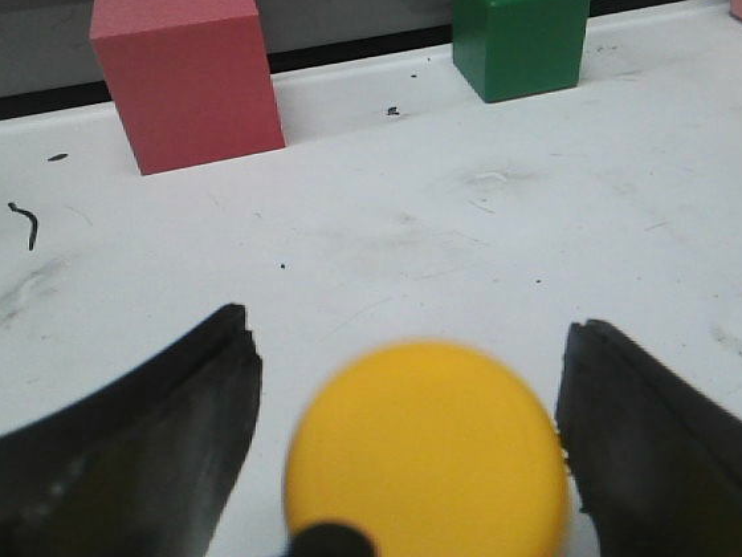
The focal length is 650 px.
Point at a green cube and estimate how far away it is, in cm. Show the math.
Position in the image: (520, 7)
Endpoints: (454, 29), (585, 26)
Span in the image = sqrt((585 - 454)**2 + (29 - 26)**2) = 131 px
Actual span ~ 6.2 cm
Distance = focal length * actual span / span in the image = 650 * 6.2 / 131 = 30.8 cm
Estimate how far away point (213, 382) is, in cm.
9.5
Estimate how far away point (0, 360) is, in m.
0.195
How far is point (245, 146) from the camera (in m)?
0.274
